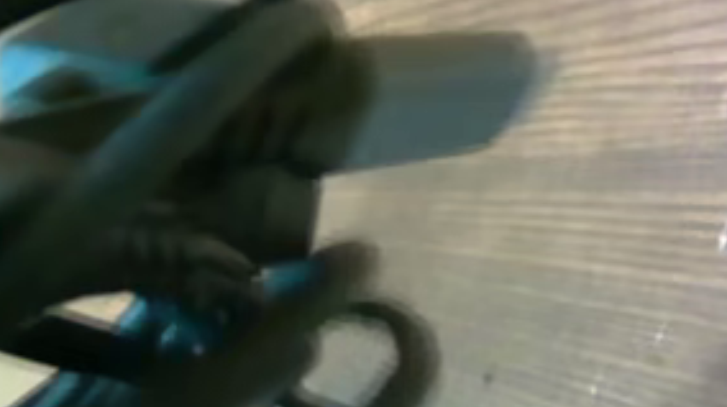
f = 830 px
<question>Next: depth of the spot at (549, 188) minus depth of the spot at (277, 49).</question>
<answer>18.6 cm</answer>
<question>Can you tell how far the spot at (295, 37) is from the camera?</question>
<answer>7.4 cm</answer>
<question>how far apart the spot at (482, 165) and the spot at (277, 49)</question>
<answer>21.6 cm</answer>
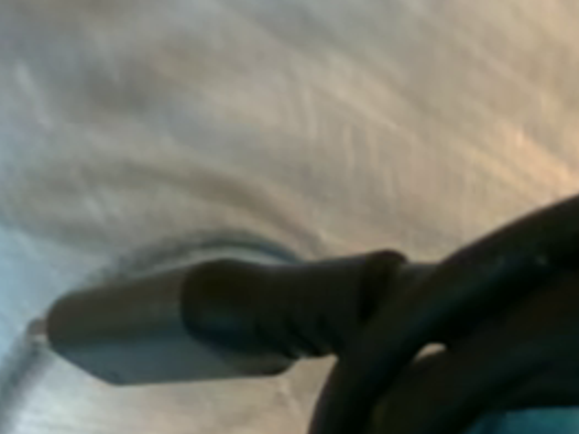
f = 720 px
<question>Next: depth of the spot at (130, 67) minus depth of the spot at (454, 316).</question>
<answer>7.0 cm</answer>
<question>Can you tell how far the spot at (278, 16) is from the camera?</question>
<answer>14.3 cm</answer>
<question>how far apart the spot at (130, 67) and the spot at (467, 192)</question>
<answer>8.8 cm</answer>
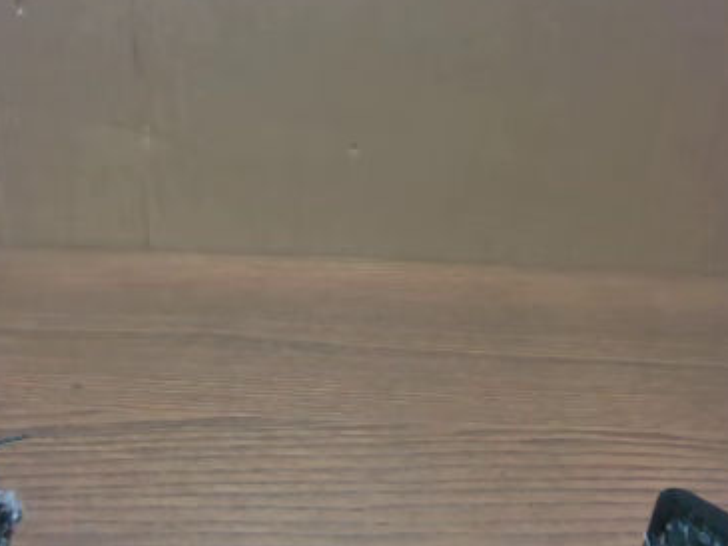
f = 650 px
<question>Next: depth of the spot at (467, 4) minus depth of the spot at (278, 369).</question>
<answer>9.4 cm</answer>
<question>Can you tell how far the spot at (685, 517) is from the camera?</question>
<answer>8.7 cm</answer>
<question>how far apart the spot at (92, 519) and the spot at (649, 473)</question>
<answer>30.2 cm</answer>
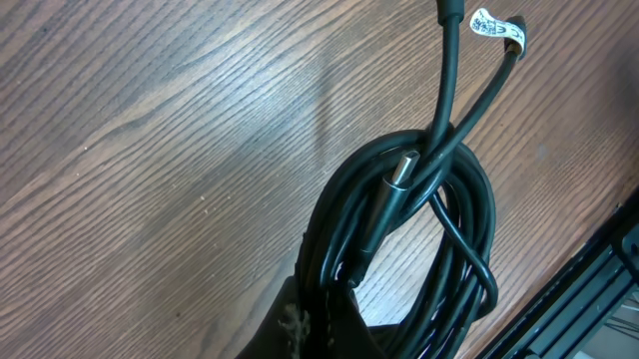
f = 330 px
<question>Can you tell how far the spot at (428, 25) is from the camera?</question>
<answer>27.4 cm</answer>
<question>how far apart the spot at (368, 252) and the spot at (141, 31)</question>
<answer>23.7 cm</answer>
